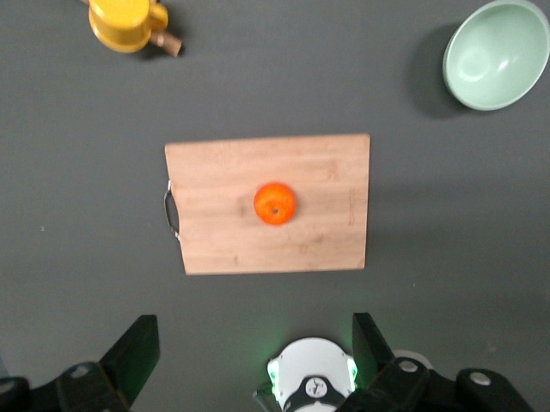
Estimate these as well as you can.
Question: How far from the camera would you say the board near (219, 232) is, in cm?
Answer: 58.7cm from the camera.

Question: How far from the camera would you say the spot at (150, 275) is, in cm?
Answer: 63.0cm from the camera.

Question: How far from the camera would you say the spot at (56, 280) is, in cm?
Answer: 63.8cm from the camera.

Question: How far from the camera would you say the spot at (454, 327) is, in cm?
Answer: 65.4cm from the camera.

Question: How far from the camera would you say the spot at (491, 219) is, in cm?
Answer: 57.8cm from the camera.

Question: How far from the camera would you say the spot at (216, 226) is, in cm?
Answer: 58.3cm from the camera.

